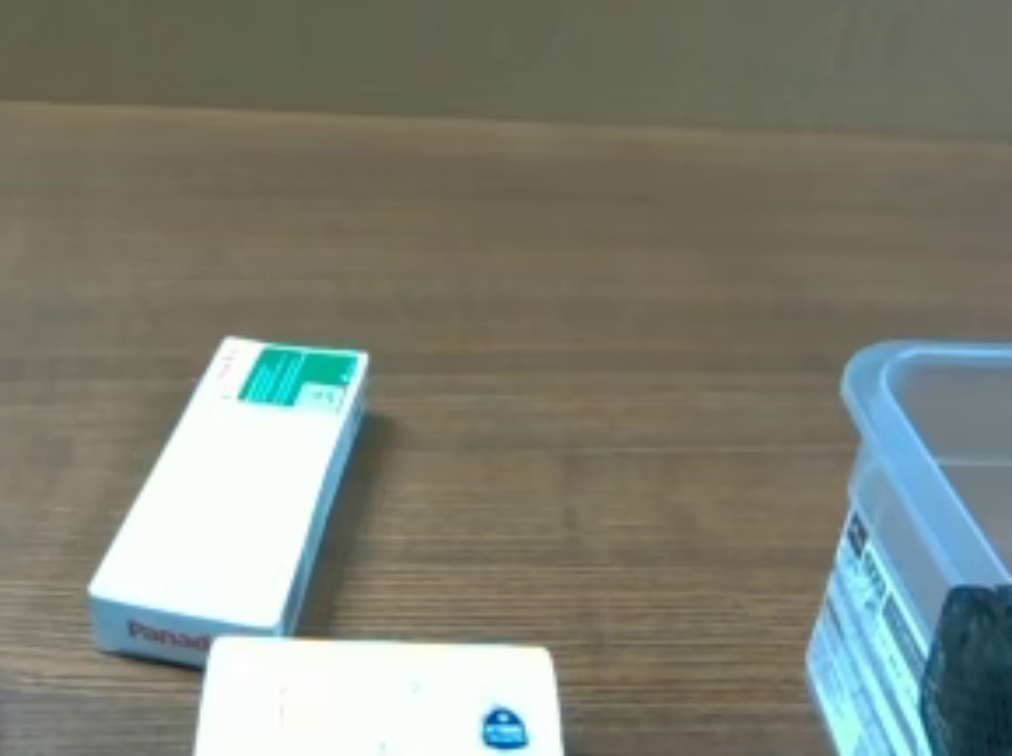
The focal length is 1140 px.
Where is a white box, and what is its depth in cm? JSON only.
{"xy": [211, 558], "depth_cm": 30.0}
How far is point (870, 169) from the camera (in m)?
0.600
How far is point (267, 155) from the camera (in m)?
0.574
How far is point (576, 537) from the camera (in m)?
0.351
